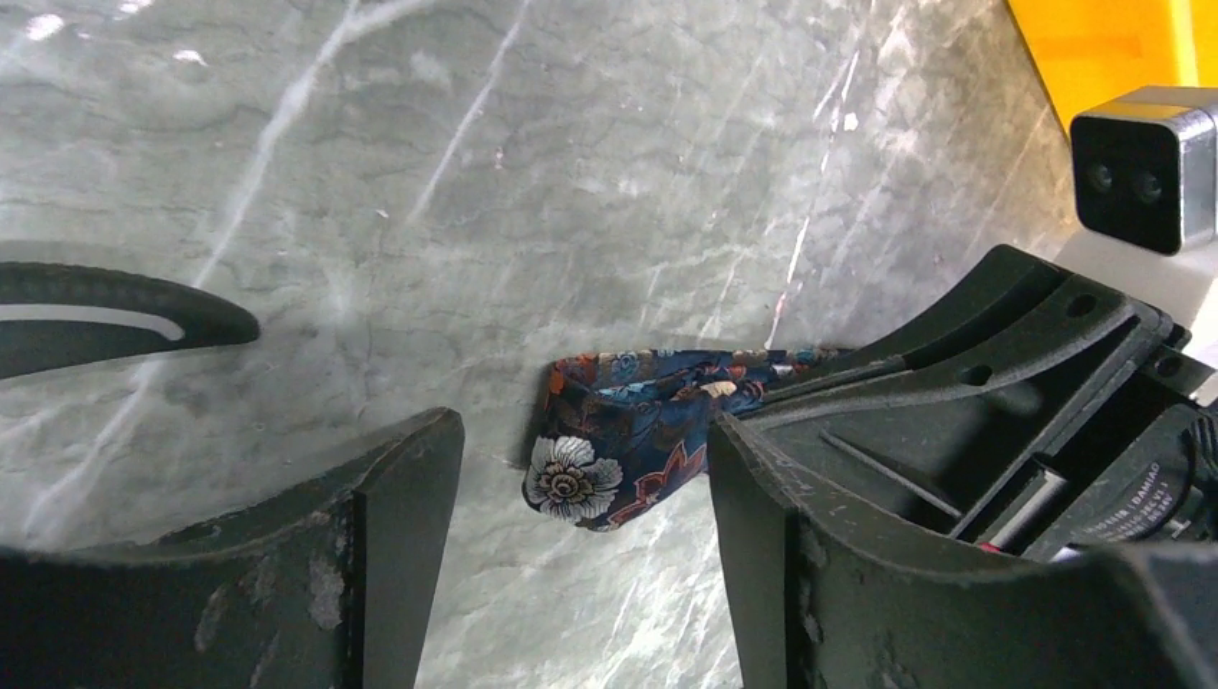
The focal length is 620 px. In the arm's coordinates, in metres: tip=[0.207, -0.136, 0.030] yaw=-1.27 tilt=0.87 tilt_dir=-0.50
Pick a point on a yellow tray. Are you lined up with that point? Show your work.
Yellow tray: at (1113, 46)
Spot straight below the gripper: (559, 408)
Gap right in the image ~ 0.254 m
Gap up in the image ~ 0.102 m
Image right, in the arm's axes = (cos(yaw), sin(yaw)) = (cos(-1.27), sin(-1.27)) = (0.296, -0.955)
Image up, in the arm's axes = (-sin(yaw), cos(yaw)) = (0.955, 0.296)
Move = gap right * image right + gap up * image up = 0.254 * (0.296, -0.955) + 0.102 * (0.955, 0.296) = (0.173, -0.212) m
New position = tip + move = (0.207, -0.136) + (0.173, -0.212) = (0.380, -0.348) m
Distance to move = sqrt(0.173**2 + (-0.212)**2) = 0.274 m
Lined up (within 0.02 m)? 0.274 >= 0.02, so no
